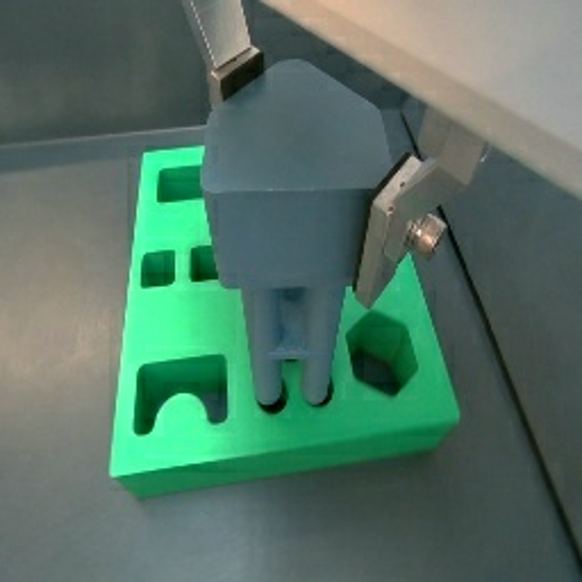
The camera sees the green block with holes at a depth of 9.2 in.
